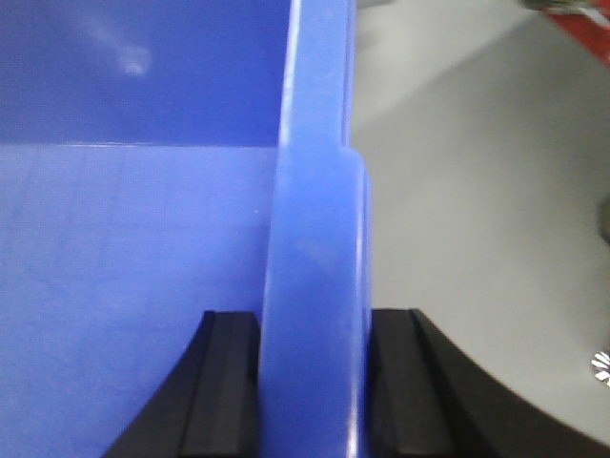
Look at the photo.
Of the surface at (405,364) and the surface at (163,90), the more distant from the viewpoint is the surface at (163,90).
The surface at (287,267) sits 10.3 centimetres from the camera.
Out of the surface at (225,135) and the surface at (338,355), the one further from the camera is the surface at (225,135).
